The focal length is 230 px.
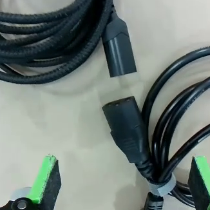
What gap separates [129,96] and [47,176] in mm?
80

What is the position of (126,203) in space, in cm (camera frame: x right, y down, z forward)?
(1.8, 8.5, 19.1)

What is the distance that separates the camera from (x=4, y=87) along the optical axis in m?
0.16

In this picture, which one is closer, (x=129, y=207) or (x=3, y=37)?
(x=3, y=37)

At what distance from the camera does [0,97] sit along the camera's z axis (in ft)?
0.53

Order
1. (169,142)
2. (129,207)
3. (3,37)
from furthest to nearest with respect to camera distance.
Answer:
1. (129,207)
2. (169,142)
3. (3,37)

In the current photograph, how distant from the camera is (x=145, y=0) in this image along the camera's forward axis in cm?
14.8

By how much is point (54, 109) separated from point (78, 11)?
0.251ft

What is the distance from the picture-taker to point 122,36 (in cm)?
12.8

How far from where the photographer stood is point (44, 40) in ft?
0.39

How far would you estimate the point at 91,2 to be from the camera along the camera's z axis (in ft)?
0.41

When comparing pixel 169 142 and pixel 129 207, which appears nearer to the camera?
pixel 169 142

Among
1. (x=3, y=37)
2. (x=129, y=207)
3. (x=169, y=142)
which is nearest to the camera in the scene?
(x=3, y=37)

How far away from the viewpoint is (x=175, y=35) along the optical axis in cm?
15.6

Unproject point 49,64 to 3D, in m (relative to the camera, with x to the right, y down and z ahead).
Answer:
(-0.034, -0.025, 0.142)

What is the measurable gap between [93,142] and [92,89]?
4.0 centimetres

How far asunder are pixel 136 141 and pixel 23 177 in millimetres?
99

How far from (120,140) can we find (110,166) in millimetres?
35

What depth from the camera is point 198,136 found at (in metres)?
0.14

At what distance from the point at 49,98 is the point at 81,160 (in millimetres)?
53

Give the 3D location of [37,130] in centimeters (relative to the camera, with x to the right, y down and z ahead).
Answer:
(-5.0, 1.9, 17.0)

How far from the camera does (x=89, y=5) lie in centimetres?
12.5

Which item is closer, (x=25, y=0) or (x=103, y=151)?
(x=25, y=0)
